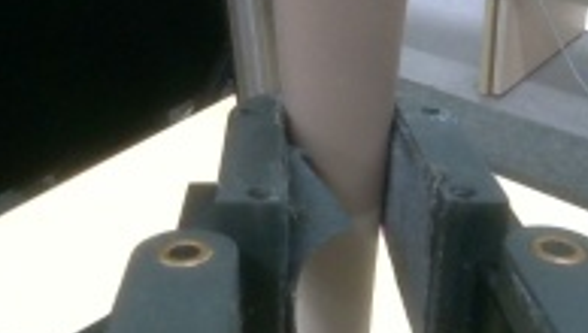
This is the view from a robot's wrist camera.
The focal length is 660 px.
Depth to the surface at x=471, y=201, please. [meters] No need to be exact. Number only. 0.07
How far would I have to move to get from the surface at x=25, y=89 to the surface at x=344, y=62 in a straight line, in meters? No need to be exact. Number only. 0.82
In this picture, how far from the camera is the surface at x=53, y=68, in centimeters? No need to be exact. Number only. 84
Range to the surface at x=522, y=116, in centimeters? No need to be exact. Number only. 208
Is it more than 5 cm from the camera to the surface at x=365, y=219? Yes.
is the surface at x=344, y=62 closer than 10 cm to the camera Yes.
